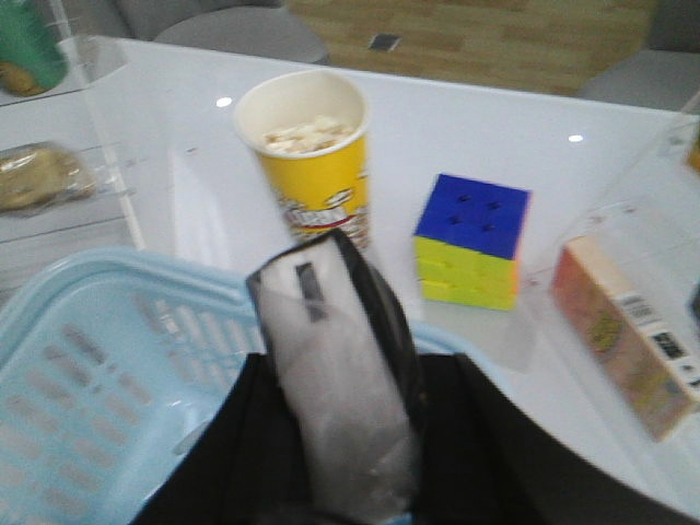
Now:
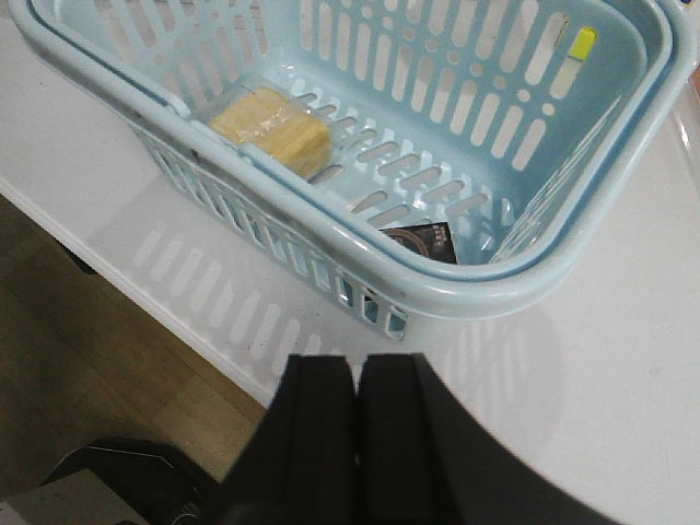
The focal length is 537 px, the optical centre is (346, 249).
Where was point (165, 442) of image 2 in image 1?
out of view
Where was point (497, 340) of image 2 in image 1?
out of view
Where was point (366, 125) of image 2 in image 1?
hidden
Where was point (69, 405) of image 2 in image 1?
out of view
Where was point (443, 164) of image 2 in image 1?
hidden
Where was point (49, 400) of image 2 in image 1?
out of view
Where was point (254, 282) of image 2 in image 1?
out of view
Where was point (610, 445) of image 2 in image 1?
out of view
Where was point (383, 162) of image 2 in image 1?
hidden
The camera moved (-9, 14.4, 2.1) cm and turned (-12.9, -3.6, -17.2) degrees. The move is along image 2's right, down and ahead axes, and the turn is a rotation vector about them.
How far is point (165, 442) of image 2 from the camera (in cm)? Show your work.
Same point in image 1: out of view, so can't triangulate
Estimated depth ≈ 109.5 cm
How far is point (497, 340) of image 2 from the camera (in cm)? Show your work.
Same point in image 1: out of view, so can't triangulate
Estimated depth ≈ 38.7 cm
